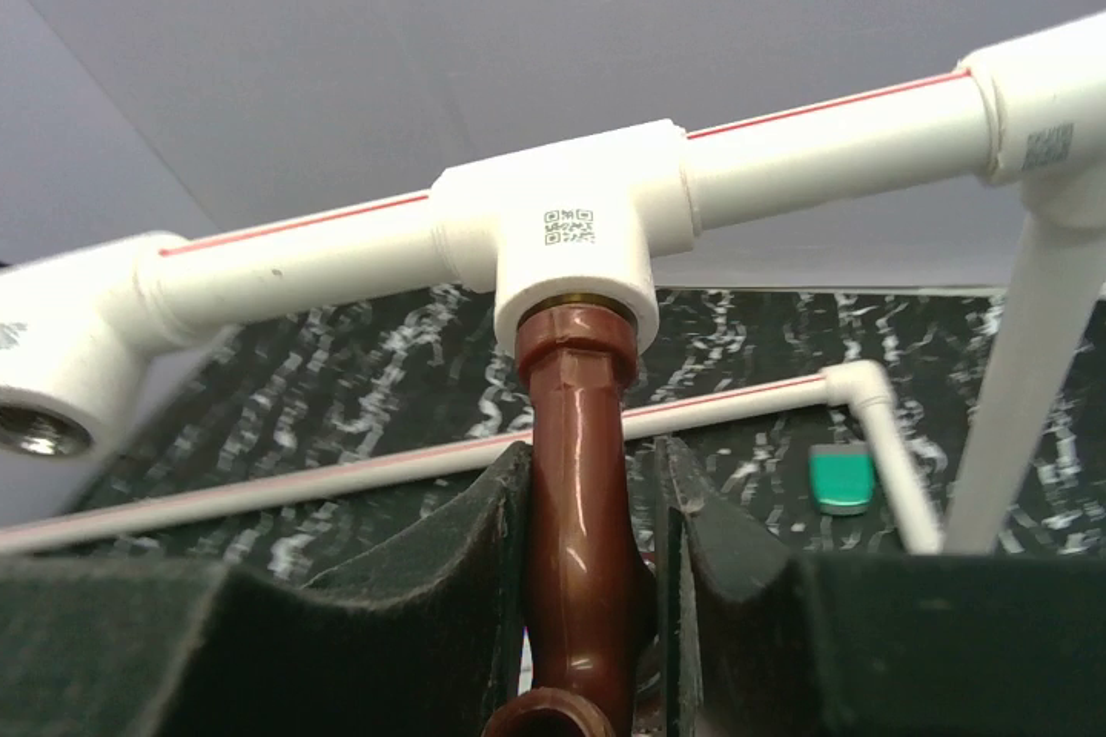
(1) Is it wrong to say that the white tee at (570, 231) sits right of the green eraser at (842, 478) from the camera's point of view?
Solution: yes
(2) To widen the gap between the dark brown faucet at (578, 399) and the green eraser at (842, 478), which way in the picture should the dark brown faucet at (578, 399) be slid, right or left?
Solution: left
